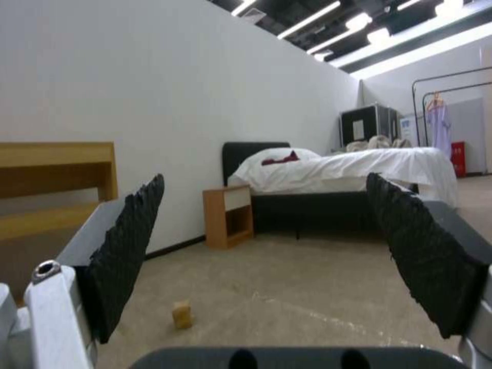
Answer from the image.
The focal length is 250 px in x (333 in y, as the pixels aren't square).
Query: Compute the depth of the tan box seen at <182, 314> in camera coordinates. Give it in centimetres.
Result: The tan box seen at <182, 314> sits about 117 cm away.
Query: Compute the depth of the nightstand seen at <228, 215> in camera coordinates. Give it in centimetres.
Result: The nightstand seen at <228, 215> sits about 249 cm away.
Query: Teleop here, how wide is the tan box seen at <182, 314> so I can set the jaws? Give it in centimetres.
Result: Close to 9 cm.
